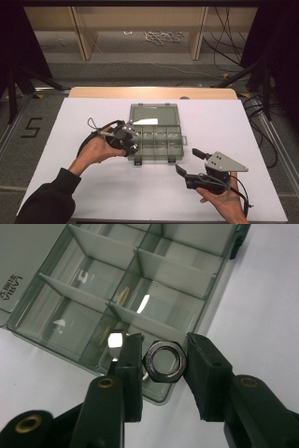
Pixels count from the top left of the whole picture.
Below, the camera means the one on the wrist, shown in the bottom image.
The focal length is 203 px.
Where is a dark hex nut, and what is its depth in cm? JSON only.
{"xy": [181, 364], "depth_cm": 8.8}
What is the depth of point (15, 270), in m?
0.208
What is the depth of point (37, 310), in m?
0.194
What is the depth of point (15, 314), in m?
0.156
